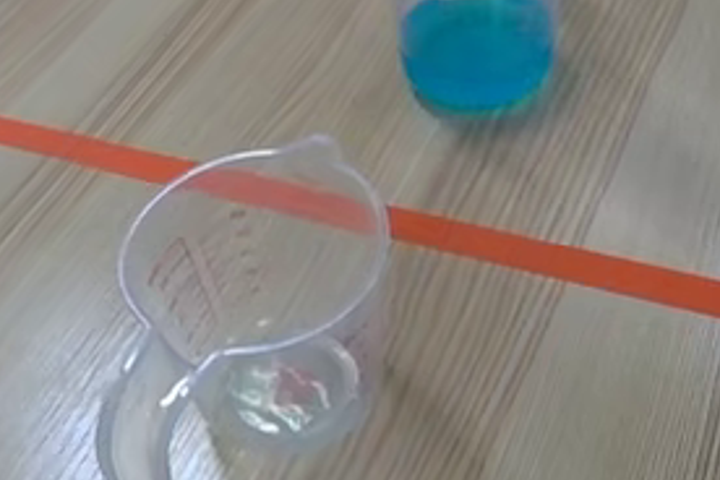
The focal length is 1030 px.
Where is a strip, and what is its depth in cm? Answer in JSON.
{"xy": [622, 275], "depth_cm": 42.7}
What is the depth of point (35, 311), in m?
0.470
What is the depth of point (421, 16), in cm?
47.8
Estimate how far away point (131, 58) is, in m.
0.591
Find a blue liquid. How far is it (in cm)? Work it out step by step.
Location: (476, 50)
Edges: (403, 52), (551, 52)
Apparent size = 551 - 403 = 148 px
Physical size: about 7.1 cm
Distance = focal length * physical size / apparent size = 1030 * 7.1 / 148 = 49.4 cm
